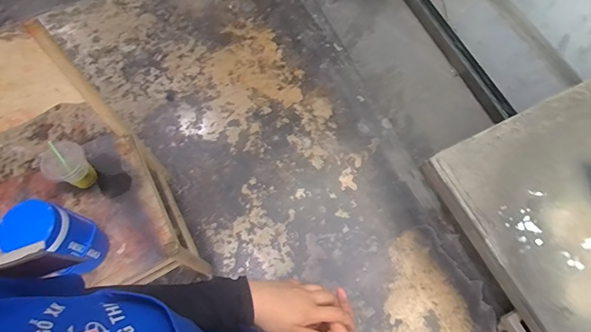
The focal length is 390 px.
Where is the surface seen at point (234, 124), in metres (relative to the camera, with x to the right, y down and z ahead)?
(-0.278, -0.192, 1.763)

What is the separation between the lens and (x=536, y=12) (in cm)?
198.0

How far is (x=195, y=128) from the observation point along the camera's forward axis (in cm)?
173.9

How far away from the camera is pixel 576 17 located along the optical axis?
1973 millimetres

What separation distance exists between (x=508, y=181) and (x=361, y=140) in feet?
2.20

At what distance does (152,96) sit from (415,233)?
1.32 metres

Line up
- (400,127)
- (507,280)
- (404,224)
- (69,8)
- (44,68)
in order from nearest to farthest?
(44,68), (507,280), (404,224), (400,127), (69,8)

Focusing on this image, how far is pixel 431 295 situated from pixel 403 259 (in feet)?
0.54

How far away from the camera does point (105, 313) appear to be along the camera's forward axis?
0.29 meters

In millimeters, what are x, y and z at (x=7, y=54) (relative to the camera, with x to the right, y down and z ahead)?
(-668, -258, 894)

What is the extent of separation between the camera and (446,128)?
1.72 meters

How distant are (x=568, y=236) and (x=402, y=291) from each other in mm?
591

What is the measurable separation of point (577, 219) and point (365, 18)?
4.496 feet

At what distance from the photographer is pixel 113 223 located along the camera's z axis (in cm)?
110.6

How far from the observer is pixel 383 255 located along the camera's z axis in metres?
1.53

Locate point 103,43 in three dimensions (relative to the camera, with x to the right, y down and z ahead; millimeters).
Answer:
(-948, -606, 1907)

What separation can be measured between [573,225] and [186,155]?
1427mm

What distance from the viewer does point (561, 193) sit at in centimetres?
115.3

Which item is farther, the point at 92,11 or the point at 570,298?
the point at 92,11

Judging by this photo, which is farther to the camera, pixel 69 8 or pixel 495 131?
pixel 69 8

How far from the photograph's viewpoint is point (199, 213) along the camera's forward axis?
62.72 inches

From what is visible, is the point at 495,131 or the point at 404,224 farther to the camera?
the point at 404,224

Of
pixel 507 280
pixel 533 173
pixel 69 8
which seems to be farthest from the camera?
pixel 69 8
